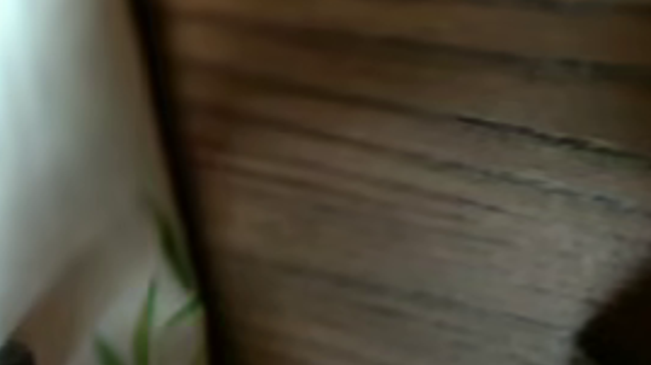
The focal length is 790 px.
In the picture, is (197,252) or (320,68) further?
(197,252)

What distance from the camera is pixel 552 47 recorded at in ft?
0.26

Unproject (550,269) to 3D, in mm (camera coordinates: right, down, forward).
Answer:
(26, 10, 93)

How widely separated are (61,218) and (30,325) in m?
0.01

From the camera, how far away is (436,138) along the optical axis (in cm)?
9.1

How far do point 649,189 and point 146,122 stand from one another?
0.201 ft

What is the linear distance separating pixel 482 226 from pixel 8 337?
59 mm

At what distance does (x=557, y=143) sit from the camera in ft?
0.28

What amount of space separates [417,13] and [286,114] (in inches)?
0.89

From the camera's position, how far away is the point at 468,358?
106 millimetres

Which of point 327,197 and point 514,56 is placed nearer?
point 514,56

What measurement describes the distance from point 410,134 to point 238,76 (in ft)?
0.07

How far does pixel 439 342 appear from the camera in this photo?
0.11 m

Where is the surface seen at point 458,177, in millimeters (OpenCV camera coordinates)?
(15, -1, 92)

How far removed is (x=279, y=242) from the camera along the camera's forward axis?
109 millimetres

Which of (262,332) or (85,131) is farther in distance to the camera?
(262,332)

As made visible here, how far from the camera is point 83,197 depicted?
3.81 inches

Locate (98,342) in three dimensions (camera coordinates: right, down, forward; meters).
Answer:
(-0.030, 0.021, 0.105)

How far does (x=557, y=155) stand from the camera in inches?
3.36

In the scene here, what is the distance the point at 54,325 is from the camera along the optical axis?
0.10 m
